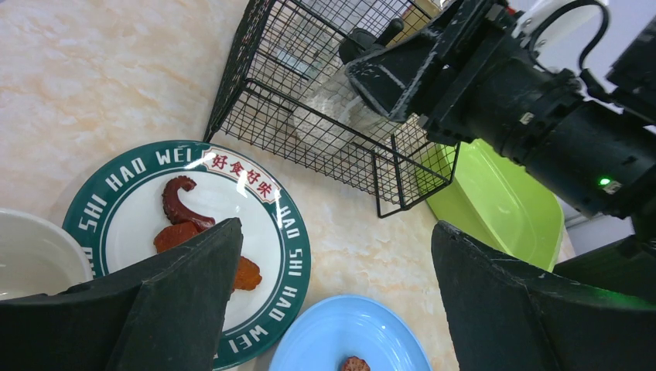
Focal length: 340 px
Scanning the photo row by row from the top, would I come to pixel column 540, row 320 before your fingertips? Nope.
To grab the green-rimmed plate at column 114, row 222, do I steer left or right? Left.
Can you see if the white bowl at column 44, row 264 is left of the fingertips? Yep.
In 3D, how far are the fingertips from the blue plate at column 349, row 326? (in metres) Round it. 0.22 metres.
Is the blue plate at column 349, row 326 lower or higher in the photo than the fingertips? Lower.
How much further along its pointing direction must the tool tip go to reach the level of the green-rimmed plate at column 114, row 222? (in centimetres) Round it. 6 centimetres.
